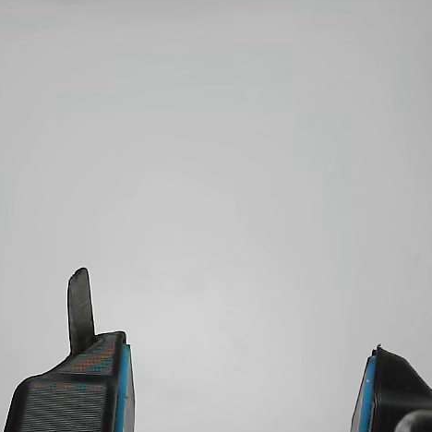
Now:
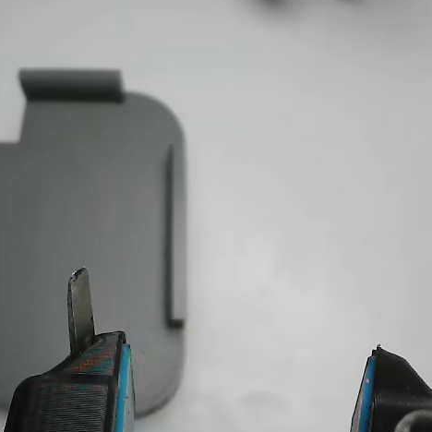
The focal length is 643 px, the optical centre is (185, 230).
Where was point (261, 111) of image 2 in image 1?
[52, 87]
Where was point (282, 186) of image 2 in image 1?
[74, 159]
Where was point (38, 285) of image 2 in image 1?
out of view
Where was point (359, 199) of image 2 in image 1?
[166, 157]
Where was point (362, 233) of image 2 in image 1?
[172, 194]
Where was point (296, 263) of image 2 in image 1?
[93, 241]
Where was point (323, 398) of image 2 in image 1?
[142, 393]
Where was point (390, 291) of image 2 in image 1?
[214, 255]
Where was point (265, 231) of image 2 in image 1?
[56, 211]
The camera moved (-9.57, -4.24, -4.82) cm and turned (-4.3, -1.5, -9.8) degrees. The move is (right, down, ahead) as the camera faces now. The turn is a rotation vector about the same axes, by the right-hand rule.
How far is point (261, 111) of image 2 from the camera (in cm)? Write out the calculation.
Match in image 1: (52, 87)
Lens distortion: too large to triangulate
Depth ≈ 38.4 cm
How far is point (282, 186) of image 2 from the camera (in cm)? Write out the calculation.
Match in image 1: (74, 159)
Lens distortion: small
Without the rotation = (74, 159) rotated by (4.3, 1.5, 9.8) degrees = (108, 94)
Disparity in x = 108 - 282 = -174 px
Pixels from centre = 108 - 185 = -77 px
Depth = (focal length * move right - pixels from centre * move ahead) / disparity = (643 * (-9.57) - (-77) * (-4.82)) / (-174) = (-6153.51 - 371.14) / (-174) = -6524.65 / (-174) = 37.5 cm
